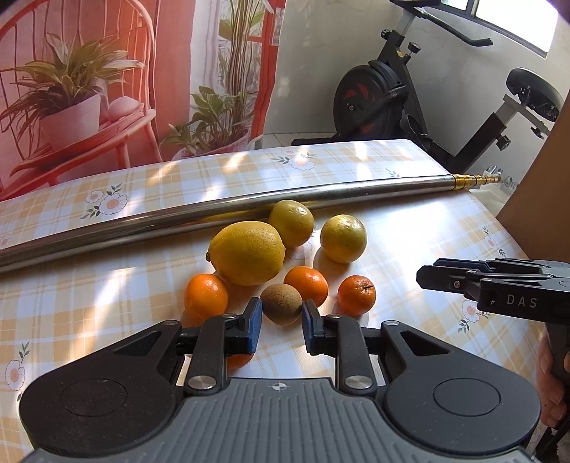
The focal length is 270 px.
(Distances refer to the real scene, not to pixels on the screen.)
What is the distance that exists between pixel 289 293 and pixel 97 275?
7.77 inches

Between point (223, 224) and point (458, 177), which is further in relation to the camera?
point (458, 177)

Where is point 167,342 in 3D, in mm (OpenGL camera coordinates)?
(-38, -34, -80)

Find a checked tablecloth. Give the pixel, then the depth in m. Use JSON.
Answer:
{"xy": [409, 231], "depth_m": 0.320}

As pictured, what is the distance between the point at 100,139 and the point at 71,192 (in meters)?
0.24

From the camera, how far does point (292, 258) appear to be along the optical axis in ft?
0.88

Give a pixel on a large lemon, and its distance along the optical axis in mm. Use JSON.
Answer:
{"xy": [248, 252], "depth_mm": 209}

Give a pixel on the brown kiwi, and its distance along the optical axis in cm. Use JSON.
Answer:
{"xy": [281, 302], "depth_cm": 14.3}

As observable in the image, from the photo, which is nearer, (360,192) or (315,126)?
(360,192)

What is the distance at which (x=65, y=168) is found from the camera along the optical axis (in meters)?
0.41

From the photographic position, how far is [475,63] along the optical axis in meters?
0.74

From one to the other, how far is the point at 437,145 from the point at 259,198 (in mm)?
884

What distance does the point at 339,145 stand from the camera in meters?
0.46

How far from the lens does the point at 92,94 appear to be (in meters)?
0.38

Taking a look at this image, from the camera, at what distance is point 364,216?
0.33 meters

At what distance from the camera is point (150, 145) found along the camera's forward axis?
599mm

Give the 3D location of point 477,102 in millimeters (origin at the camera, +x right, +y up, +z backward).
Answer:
(891, 625, -830)

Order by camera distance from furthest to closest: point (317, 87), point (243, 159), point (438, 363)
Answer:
point (317, 87)
point (243, 159)
point (438, 363)

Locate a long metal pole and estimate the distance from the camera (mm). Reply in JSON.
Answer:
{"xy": [142, 222], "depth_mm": 235}

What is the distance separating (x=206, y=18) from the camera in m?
0.48

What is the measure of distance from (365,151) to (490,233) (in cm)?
27.6
